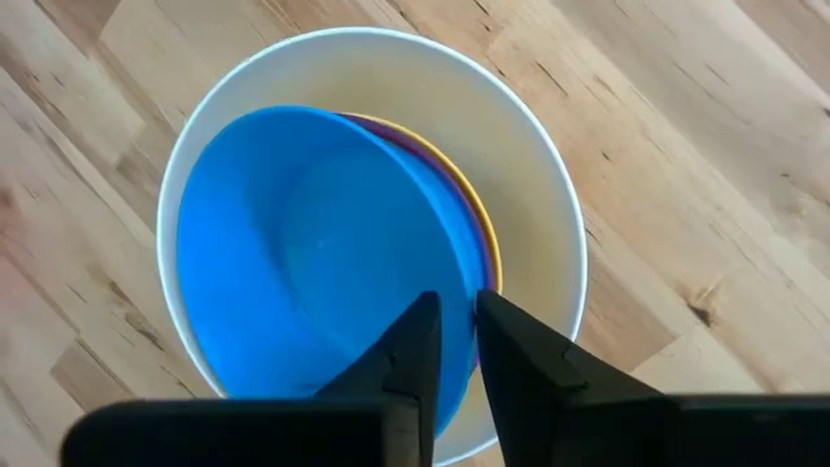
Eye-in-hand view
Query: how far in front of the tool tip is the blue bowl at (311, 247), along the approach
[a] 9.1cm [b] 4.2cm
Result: b
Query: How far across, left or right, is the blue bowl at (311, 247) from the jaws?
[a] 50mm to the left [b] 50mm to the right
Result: a
